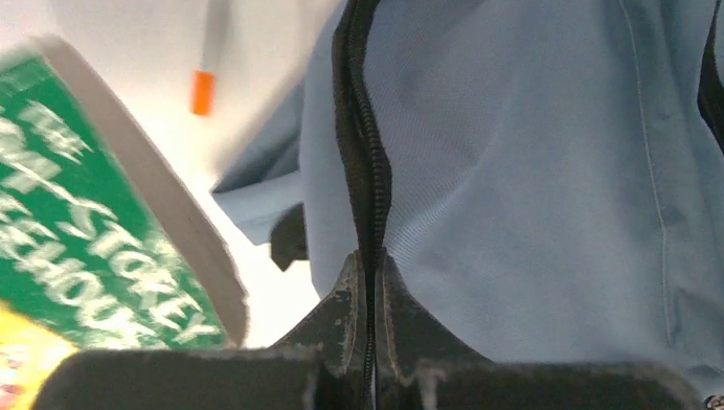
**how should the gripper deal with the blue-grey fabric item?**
pinch it firmly and lift slowly, without snagging the zipper

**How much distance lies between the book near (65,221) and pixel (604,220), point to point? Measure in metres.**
About 0.236 m, straight-line.

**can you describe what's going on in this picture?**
a dark gripper is closed around or right up against a black zipper on some blue-grey fabric, which fills most of the right side. over on the left there's a blurry green item with white lettering and a bit of something yellow, all on a pale surface. a thin light-coloured object with an orange end lies near the top.

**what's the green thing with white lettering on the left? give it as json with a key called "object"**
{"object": "book"}

